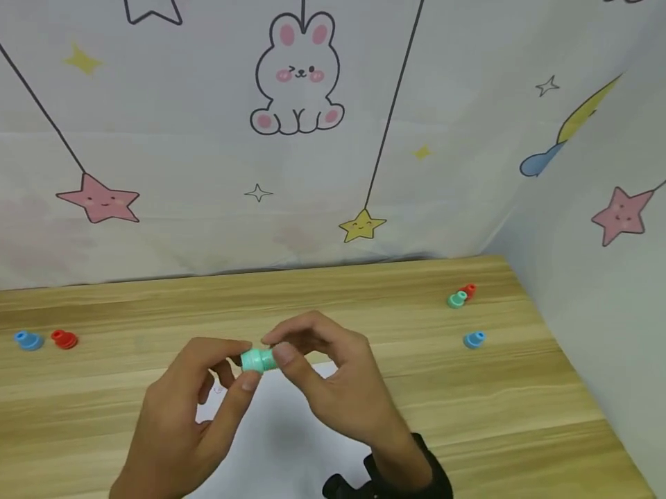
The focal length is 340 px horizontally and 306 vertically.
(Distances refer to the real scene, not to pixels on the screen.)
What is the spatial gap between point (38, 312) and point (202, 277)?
267 mm

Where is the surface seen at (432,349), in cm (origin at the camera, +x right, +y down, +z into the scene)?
(16.9, 19.0, 59.7)

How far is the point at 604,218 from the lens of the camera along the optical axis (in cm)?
57.2

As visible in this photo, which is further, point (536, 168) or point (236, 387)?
point (536, 168)

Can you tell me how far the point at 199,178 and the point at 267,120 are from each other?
0.436 feet

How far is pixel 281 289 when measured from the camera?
2.056 ft

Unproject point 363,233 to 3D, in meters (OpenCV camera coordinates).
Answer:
(0.056, -0.034, 0.642)

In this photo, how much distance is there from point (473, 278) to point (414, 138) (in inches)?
14.39

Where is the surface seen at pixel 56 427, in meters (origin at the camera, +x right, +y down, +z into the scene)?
(-0.361, 0.258, 0.419)

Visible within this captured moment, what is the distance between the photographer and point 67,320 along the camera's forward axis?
53.0cm

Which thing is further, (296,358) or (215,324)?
(215,324)

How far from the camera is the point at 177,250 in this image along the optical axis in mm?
557

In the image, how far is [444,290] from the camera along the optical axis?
673 millimetres

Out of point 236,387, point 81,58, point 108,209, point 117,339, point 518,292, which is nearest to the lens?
point 236,387

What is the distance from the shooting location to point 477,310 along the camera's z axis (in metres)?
0.653

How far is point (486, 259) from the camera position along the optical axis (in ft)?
2.484

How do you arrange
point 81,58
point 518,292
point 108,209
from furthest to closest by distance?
1. point 518,292
2. point 108,209
3. point 81,58

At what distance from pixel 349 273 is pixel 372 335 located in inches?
5.68

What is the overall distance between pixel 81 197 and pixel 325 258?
41.5 cm

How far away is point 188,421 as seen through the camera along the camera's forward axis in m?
0.235

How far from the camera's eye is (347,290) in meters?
0.650

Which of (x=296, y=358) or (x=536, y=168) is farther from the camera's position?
(x=536, y=168)

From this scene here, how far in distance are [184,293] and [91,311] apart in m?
0.150
